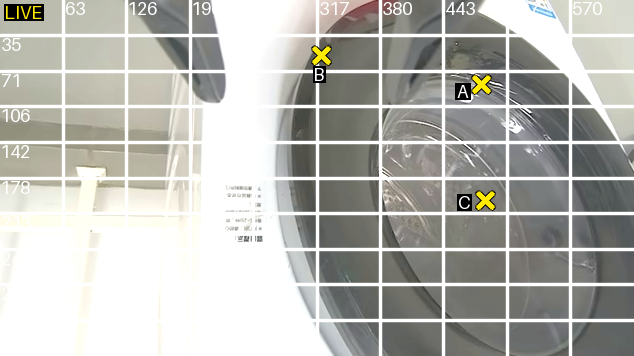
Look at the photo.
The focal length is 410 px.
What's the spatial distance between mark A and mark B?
I'd say 22.2cm.
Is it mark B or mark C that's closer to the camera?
Mark B is closer to the camera.
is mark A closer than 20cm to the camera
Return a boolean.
false
